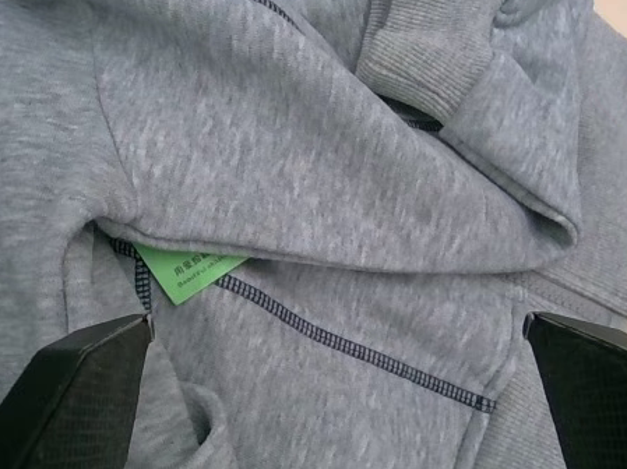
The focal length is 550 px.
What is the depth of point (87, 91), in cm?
18.9
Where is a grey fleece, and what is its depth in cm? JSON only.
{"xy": [347, 457], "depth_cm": 19.1}
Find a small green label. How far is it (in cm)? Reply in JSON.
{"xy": [182, 275], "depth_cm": 19.3}
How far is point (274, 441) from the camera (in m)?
0.184
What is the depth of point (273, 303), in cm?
20.2
